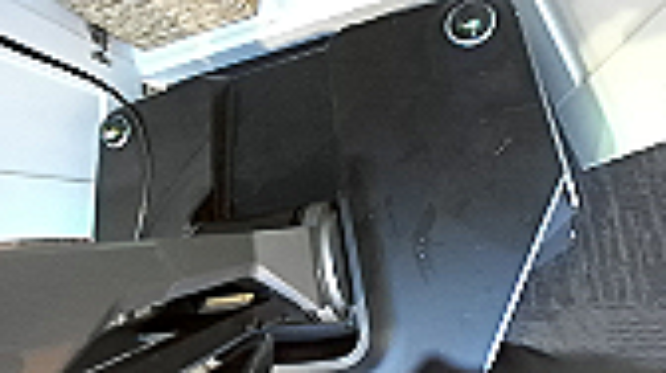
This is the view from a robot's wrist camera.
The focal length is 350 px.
- Can you tell me which is farther away, the spot at 89,275 or the spot at 628,140?
- the spot at 628,140
- Of the two, the spot at 192,33 and the spot at 485,248, which is closest to the camera?
- the spot at 485,248
- Say how far the spot at 192,33 is from the spot at 505,184. I need it in millimeters.
- 704 mm
- Let me know the depth of the spot at 652,97. I need it in millimeters.
- 350 mm
- Find the distance between the spot at 354,283 and the camera. I need it in millimeters.
- 365 mm
